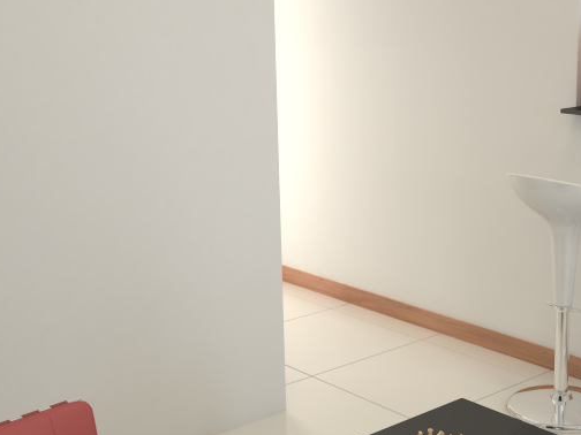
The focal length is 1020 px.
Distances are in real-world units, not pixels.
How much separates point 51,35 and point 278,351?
1578mm

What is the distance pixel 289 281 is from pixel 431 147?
1.49 metres

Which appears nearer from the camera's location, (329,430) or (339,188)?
(329,430)

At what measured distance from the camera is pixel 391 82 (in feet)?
16.9

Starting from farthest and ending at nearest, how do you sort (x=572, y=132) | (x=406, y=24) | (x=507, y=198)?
(x=406, y=24)
(x=507, y=198)
(x=572, y=132)

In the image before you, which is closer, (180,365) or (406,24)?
(180,365)

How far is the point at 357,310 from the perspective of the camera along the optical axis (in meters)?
5.54

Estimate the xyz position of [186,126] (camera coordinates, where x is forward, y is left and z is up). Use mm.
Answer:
(3749, 377, 334)

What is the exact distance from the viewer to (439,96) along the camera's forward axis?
4885 mm

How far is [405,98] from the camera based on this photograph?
16.7 ft

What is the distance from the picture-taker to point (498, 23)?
4.52 metres

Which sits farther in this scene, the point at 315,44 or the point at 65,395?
the point at 315,44

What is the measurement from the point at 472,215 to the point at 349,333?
2.92 ft

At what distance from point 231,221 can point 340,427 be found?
94cm

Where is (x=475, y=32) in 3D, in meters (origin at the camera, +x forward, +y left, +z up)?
(4.64, -0.85, 0.85)

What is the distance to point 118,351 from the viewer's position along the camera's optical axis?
3729 millimetres

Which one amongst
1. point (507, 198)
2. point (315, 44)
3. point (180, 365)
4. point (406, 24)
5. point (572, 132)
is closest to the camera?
point (180, 365)

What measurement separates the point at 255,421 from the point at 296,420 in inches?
6.6

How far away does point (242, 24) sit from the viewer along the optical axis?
3828 mm

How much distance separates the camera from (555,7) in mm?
4263

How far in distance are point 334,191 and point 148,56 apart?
2.20 meters

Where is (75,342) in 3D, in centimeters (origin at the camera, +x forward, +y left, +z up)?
(362, 74, -43)

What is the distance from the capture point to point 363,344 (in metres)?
5.01
